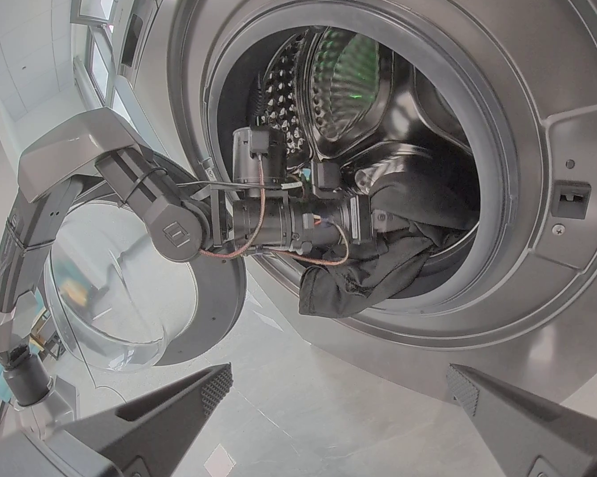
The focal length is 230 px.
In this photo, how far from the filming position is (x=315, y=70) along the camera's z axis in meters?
0.428

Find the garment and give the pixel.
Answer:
(351, 287)

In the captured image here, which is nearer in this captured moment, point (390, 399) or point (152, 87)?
point (152, 87)

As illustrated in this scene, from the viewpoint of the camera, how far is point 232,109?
0.236 metres

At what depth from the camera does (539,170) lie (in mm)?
80

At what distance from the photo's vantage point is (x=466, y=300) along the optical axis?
168mm

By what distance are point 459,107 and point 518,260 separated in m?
0.112

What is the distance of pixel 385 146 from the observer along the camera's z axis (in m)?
0.418

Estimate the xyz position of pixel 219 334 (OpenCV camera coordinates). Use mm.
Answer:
(-160, 187, 432)

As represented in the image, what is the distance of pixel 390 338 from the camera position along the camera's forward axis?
295 mm

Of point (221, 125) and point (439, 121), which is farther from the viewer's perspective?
point (439, 121)

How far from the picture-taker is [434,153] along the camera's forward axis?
0.365m

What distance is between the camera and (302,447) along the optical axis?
39.0cm

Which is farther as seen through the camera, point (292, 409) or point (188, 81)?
point (292, 409)

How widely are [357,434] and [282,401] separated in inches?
8.39

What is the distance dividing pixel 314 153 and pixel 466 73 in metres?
0.499

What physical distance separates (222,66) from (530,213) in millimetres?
256

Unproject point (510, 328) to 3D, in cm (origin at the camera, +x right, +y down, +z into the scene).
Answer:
(19.2, 8.2, 14.9)
